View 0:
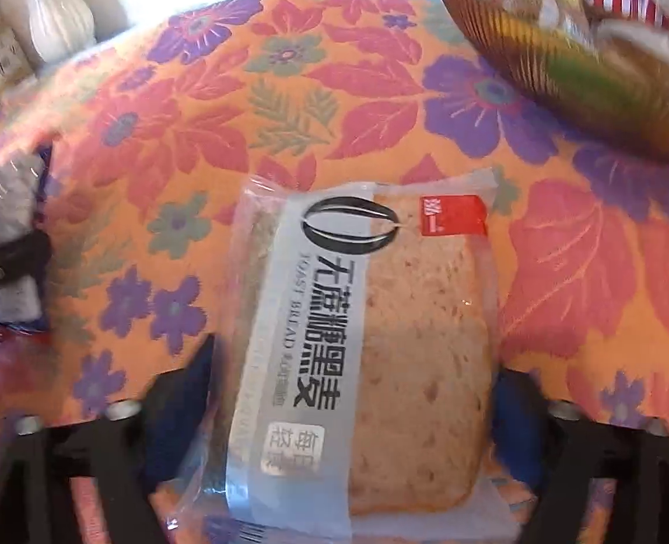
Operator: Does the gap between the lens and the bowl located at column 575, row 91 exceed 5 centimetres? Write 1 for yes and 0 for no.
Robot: 1
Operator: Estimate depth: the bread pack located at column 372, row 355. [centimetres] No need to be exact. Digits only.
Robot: 9
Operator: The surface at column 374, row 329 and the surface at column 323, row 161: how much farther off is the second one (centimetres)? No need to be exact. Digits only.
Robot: 7
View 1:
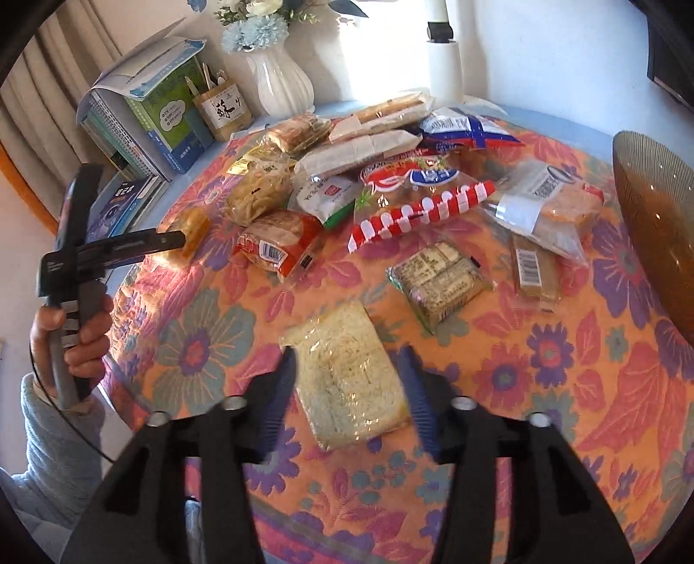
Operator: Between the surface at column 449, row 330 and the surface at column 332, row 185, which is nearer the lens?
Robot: surface at column 449, row 330
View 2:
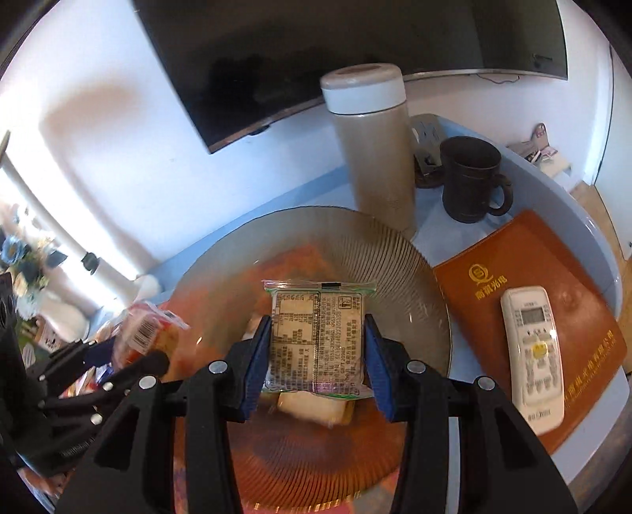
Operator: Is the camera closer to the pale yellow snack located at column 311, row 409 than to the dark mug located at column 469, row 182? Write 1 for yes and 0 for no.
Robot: 1
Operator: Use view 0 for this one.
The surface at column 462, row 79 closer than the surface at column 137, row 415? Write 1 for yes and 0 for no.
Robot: 0
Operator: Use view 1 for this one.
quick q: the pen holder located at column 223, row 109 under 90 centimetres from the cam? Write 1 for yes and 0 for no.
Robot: 1
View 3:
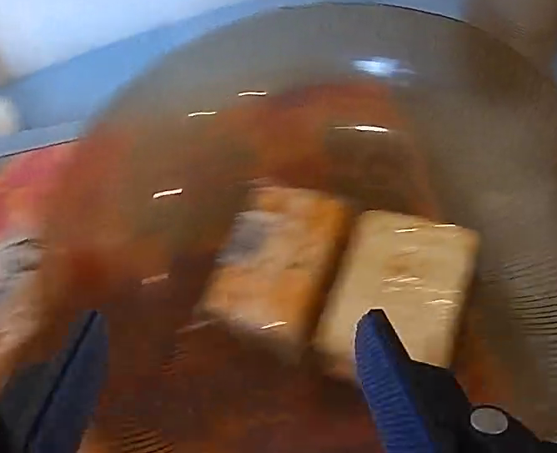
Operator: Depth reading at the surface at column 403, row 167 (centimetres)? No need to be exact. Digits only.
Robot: 28
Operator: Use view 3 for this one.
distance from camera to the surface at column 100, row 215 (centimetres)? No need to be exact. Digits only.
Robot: 25
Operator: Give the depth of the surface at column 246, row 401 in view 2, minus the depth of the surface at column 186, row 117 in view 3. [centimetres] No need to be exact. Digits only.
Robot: -21
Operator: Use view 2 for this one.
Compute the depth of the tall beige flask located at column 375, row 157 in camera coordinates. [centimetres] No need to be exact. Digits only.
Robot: 19
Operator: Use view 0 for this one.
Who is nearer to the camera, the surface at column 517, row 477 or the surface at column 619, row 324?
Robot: surface at column 517, row 477
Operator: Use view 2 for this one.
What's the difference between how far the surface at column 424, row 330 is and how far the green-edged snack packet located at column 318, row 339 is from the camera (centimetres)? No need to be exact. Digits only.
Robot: 3
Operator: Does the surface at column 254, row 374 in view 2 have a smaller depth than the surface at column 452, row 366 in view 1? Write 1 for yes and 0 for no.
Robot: 1
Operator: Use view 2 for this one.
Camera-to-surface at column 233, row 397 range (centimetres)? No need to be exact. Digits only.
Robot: 7
